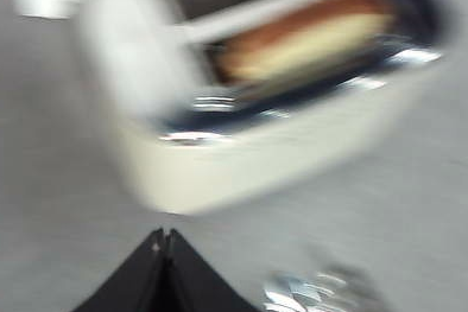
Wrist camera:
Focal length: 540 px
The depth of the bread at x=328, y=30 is fourteen inches.
